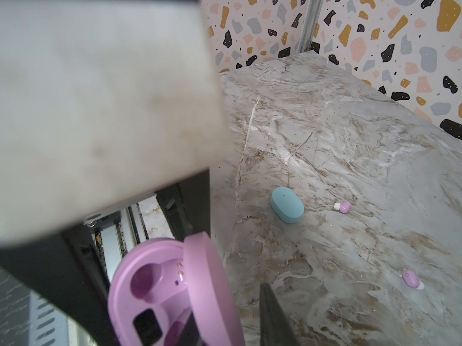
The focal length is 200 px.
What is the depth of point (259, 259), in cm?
29.8
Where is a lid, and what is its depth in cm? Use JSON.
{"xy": [214, 307], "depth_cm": 6.6}
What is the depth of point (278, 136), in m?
0.46
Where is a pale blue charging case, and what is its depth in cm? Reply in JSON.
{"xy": [287, 204], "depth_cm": 32.7}
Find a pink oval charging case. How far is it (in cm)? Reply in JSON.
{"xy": [170, 280], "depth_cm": 9.4}
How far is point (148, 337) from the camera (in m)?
0.09
